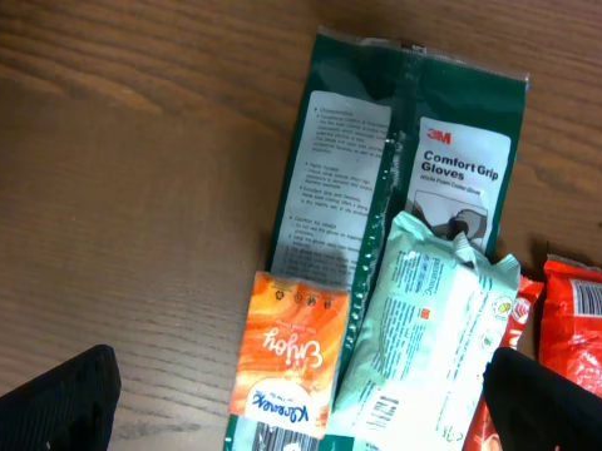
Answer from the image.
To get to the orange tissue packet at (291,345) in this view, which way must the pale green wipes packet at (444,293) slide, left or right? Left
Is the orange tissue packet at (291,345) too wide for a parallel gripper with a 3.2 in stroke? No
